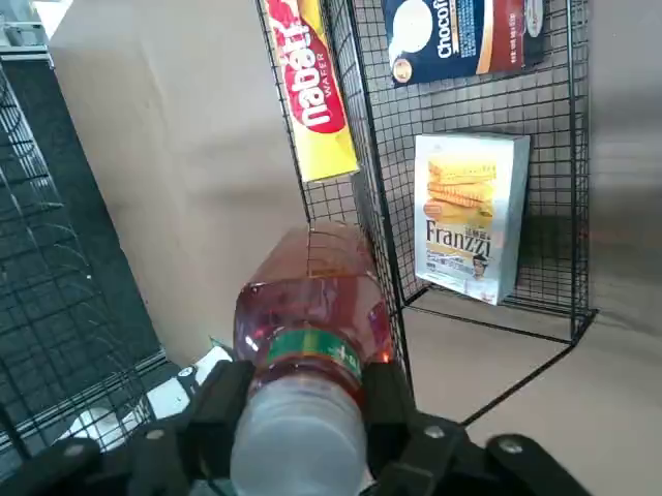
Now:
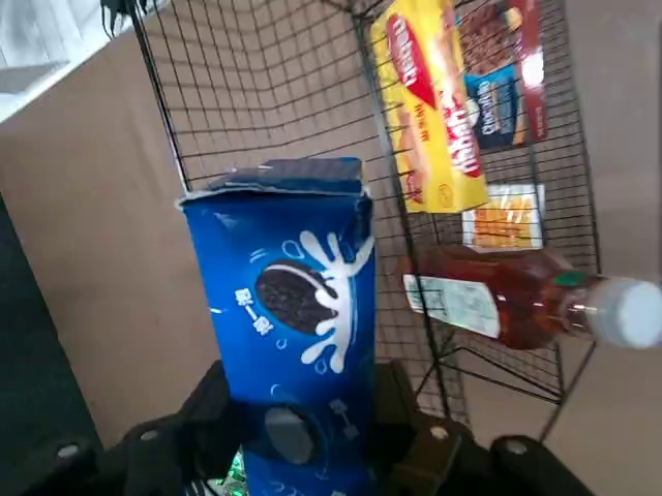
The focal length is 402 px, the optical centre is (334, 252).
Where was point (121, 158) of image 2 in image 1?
[134, 74]
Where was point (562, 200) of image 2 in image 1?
[561, 165]
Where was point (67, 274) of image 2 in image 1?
[116, 186]
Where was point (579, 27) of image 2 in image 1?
out of view
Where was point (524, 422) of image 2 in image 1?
[489, 428]
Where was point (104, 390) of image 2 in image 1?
[153, 294]
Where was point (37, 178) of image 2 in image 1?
[84, 91]
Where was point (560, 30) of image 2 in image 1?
out of view
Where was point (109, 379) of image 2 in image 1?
[154, 286]
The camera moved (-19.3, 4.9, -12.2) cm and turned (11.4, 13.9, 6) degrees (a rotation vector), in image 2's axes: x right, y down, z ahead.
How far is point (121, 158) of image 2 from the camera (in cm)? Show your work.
Same point in image 1: (134, 74)
Lens distortion: small
Without the rotation = (134, 74) rotated by (-11.4, -13.9, -6) degrees = (-4, 170)
Disparity in x = -4 - 121 = -125 px
Pixels from centre = -4 - 334 = -338 px
Depth = (focal length × move right - pixels from centre × move ahead) / disparity = (402 × (-19.3) - (-338) × (-12.2)) / (-125) = (-7758.6 - 4123.6) / (-125) = -11882.2 / (-125) = 95.1 cm
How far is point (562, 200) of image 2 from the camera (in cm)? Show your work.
Same point in image 1: (561, 165)
Lens distortion: small
Without the rotation = (561, 165) rotated by (-11.4, -13.9, -6) degrees = (437, 235)
Disparity in x = 437 - 562 = -125 px
Pixels from centre = 437 - 334 = 103 px
Depth = (focal length × move right - pixels from centre × move ahead) / disparity = (402 × (-19.3) - 103 × (-12.2)) / (-125) = (-7758.6 - (-1256.6)) / (-125) = -6502 / (-125) = 52.0 cm
